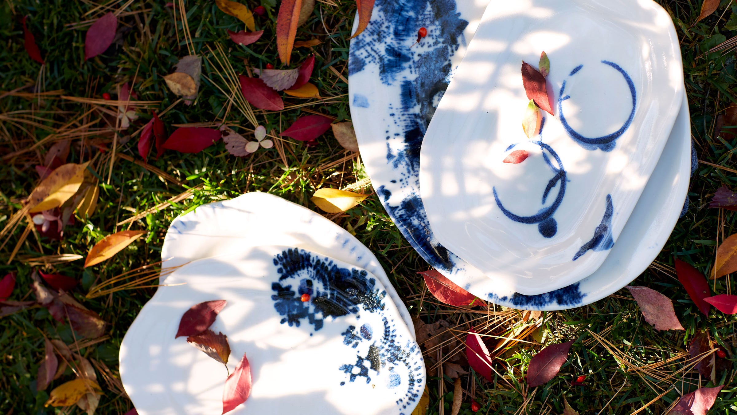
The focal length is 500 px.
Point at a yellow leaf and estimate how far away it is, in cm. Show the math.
Location: (57, 187)
Endpoints: (29, 210), (88, 162)
Span in the image = sqrt((88 - 29)^2 + (210 - 162)^2) = 76 px
Physical span: about 7.0 cm
Depth = focal length * physical span / span in the image = 500 * 7.0 / 76 = 46.1 cm
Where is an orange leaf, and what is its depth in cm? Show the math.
Location: (111, 246)
Endpoints: (85, 261), (144, 230)
Span in the image = sqrt((144 - 85)^2 + (261 - 230)^2) = 67 px
Physical span: about 6.0 cm
Depth = focal length * physical span / span in the image = 500 * 6.0 / 67 = 44.8 cm
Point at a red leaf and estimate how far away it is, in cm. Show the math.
Location: (447, 289)
Endpoints: (417, 272), (483, 303)
Span in the image = sqrt((483 - 417)^2 + (303 - 272)^2) = 73 px
Physical span: about 6.0 cm
Depth = focal length * physical span / span in the image = 500 * 6.0 / 73 = 41.1 cm
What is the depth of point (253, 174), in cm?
43.8
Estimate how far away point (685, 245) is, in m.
0.407
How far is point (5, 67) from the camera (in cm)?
47.2
